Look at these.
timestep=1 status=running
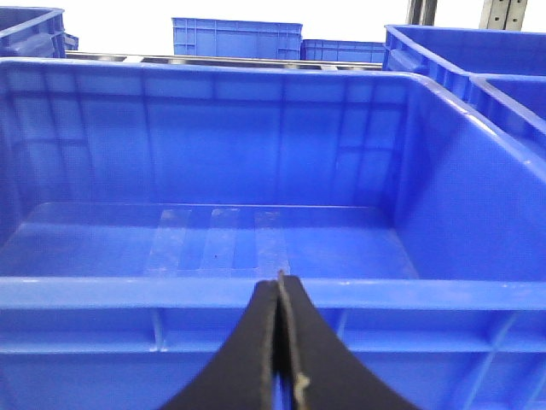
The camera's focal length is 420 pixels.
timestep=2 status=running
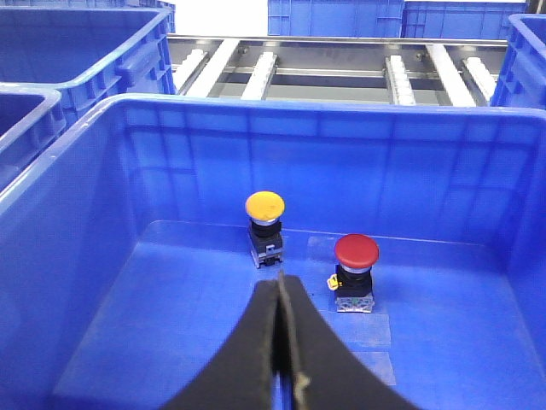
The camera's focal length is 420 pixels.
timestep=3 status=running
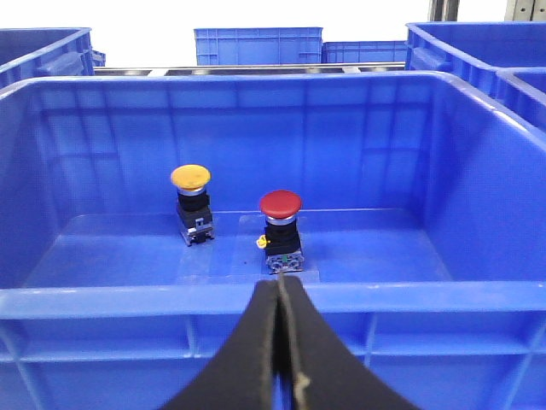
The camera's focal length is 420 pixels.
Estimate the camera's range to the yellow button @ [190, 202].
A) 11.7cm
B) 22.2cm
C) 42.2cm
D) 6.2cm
C

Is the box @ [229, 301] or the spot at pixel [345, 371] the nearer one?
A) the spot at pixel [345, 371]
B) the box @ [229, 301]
A

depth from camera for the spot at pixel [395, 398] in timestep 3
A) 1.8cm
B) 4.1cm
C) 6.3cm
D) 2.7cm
C

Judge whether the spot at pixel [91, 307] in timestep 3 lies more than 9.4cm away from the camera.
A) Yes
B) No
A

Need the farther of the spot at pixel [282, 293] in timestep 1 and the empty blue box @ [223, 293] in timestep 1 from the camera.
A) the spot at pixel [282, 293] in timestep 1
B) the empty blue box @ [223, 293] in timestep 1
B

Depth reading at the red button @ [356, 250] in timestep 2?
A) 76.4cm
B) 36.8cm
B

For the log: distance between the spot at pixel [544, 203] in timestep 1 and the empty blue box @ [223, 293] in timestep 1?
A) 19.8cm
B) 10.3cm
A

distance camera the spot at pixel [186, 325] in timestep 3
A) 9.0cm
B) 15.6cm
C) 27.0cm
B

